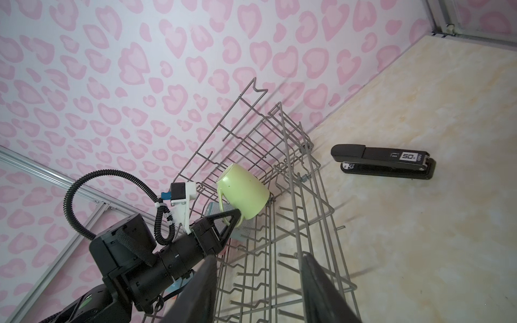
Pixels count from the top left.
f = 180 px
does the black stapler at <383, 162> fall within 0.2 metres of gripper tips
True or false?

False

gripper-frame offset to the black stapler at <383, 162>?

0.210 metres to the right, 0.045 metres down and 0.201 metres forward

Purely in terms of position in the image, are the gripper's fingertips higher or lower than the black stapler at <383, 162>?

Lower

